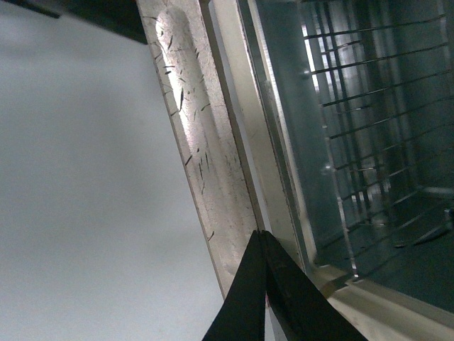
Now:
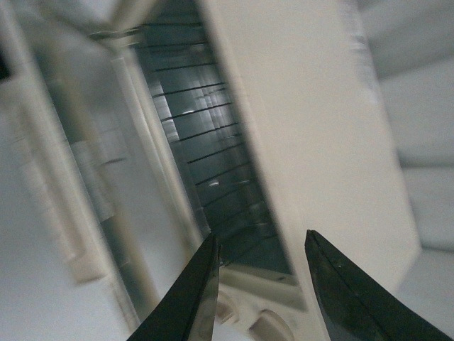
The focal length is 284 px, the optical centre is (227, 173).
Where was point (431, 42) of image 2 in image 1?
out of view
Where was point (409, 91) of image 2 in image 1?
out of view
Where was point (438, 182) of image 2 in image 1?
out of view
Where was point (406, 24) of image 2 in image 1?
out of view
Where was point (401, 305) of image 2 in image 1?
on the gripper
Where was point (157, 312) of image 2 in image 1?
on the gripper
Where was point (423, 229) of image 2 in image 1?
out of view
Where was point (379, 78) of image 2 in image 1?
out of view
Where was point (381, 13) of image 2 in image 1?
out of view
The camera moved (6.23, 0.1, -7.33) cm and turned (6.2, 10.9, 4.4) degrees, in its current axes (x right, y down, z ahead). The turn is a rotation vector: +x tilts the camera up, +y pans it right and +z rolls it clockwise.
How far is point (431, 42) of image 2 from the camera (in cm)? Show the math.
Match in image 1: out of view, so can't triangulate
Depth by eye ≈ 25.5 cm
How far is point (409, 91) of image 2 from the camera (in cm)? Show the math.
Match in image 1: out of view, so can't triangulate
Depth by eye ≈ 27.1 cm
